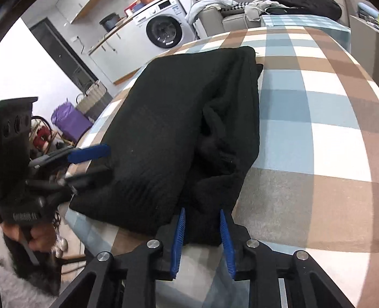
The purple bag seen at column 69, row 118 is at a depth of 130.4 centimeters.
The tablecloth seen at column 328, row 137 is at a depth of 12.9 centimeters.
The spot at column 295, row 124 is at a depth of 15.7 centimeters.
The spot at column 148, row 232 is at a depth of 14.7 centimeters.
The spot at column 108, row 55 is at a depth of 225.9 centimeters.
